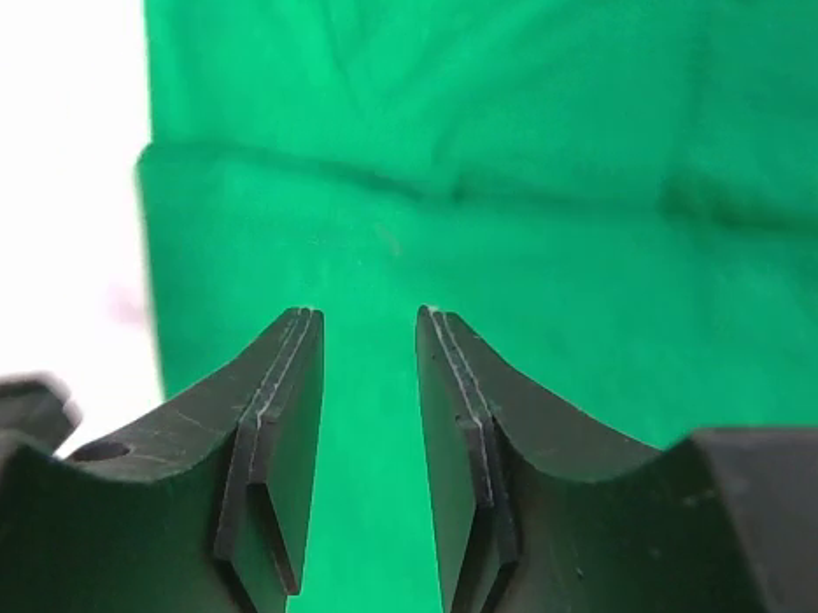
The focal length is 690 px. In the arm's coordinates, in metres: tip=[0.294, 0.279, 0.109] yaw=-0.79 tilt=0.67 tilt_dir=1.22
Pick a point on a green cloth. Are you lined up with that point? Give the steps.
Green cloth: pixel (528, 72)
Spot straight below the gripper: (454, 208)
Error right in the image ≈ 0.022 m
Error up in the image ≈ 0.047 m
Image right, in the arm's axes = (cos(yaw), sin(yaw)) = (cos(-0.79), sin(-0.79)) = (0.704, -0.710)
Image up, in the arm's axes = (-sin(yaw), cos(yaw)) = (0.710, 0.704)
Move = error right × image right + error up × image up = 0.022 × (0.704, -0.710) + 0.047 × (0.710, 0.704) = (0.049, 0.017) m
Target = tip + move = (0.294, 0.279) + (0.049, 0.017) = (0.343, 0.296) m
Distance to move = √(0.049² + 0.017²) = 0.052 m
Lined up (within 0.02 m)? 0.052 ≥ 0.02, so no
